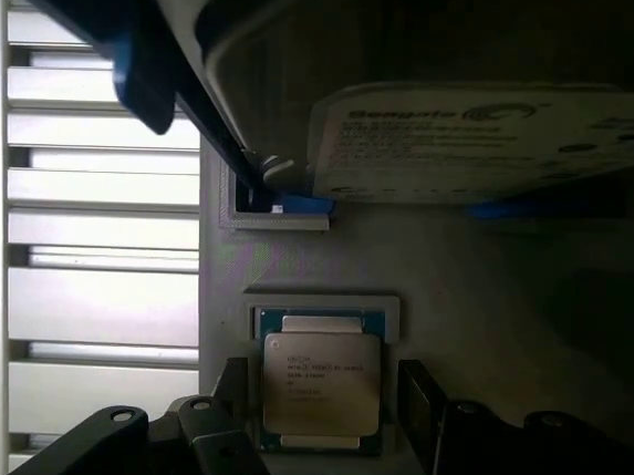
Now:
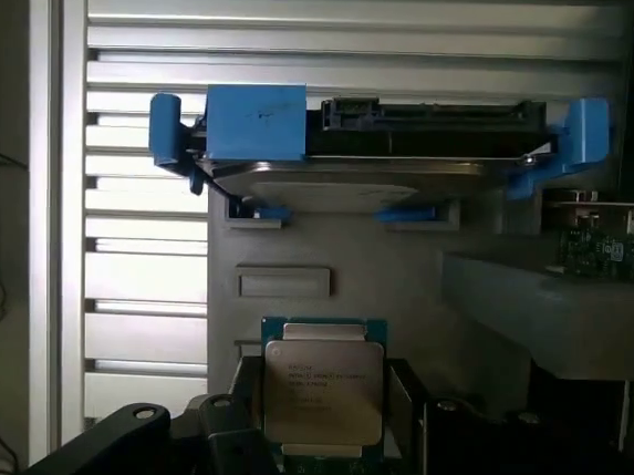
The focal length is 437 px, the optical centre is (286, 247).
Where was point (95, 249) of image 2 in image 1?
[24, 262]
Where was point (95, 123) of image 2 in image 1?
[24, 65]
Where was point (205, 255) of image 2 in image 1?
[195, 272]
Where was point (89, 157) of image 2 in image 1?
[12, 118]
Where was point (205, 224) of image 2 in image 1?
[195, 223]
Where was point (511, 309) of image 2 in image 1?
out of view
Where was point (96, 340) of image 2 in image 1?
[25, 403]
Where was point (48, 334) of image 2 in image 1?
out of view
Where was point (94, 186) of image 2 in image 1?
[21, 163]
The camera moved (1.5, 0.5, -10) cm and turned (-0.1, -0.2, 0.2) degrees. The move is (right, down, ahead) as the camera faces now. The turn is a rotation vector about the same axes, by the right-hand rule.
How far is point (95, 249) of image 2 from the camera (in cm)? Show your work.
Match in image 1: (24, 262)
Lens distortion: small
Without the rotation = (24, 262) rotated by (0.1, 0.2, -0.2) degrees = (26, 262)
Shift in x = 26 − 95 = -69 px
Pixels from centre = 26 − 286 = -260 px
Depth = (focal length × move right − pixels from centre × move ahead) / shift = (437 × 1.5 − (-260) × (-10)) / (-69) = (655.5 − 2600) / (-69) = -1944.5 / (-69) = 28.2 cm
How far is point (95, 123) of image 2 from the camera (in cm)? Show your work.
Match in image 1: (24, 65)
Lens distortion: small
Without the rotation = (24, 65) rotated by (0.1, 0.2, -0.2) degrees = (25, 65)
Shift in x = 25 − 95 = -70 px
Pixels from centre = 25 − 286 = -261 px
Depth = (focal length × move right − pixels from centre × move ahead) / shift = (437 × 1.5 − (-261) × (-10)) / (-70) = (655.5 − 2610) / (-70) = -1954.5 / (-70) = 27.9 cm
